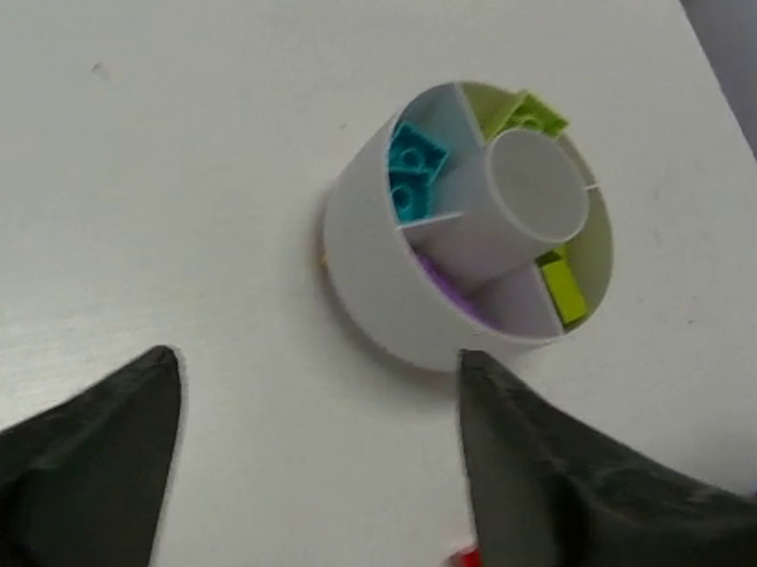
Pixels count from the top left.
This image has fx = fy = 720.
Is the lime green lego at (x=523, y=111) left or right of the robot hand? The answer is right.
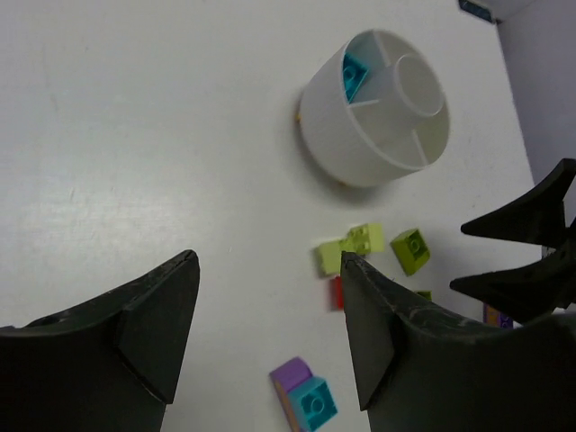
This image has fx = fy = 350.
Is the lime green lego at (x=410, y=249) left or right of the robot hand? The answer is right.
